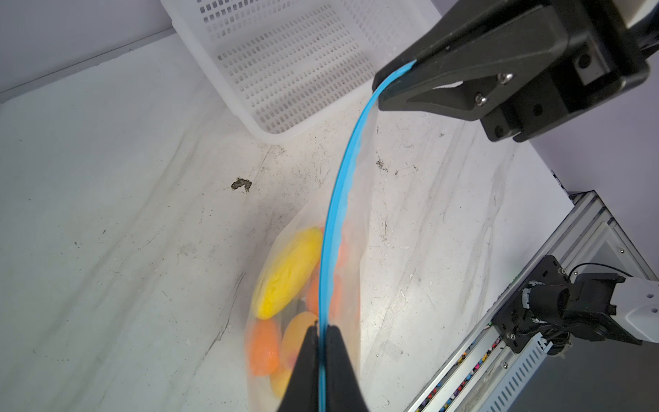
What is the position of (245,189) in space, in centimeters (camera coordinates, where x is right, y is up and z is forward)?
(-13.9, 2.6, 39.1)

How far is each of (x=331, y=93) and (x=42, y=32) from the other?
42.6 cm

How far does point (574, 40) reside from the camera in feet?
0.360

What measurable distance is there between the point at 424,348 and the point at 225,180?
1.402 feet

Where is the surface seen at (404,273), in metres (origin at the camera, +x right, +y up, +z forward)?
(0.134, -0.113, 0.431)

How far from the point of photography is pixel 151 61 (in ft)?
1.282

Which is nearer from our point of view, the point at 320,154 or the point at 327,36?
the point at 320,154

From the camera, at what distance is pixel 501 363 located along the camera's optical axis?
0.445 meters

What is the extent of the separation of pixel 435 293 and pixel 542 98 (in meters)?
0.366

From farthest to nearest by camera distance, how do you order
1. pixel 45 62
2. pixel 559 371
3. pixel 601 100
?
pixel 559 371, pixel 45 62, pixel 601 100

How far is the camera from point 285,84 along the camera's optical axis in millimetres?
432

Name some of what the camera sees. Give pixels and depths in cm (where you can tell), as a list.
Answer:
- zipper [339, 201]
- white perforated basket [285, 69]: 43.8 cm

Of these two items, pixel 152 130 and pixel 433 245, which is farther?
pixel 433 245

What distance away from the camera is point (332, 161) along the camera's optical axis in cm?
43.6

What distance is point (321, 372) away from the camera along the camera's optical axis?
0.077 metres

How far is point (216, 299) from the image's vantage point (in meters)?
0.355

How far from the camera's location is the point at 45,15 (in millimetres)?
314

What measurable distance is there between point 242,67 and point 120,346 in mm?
436
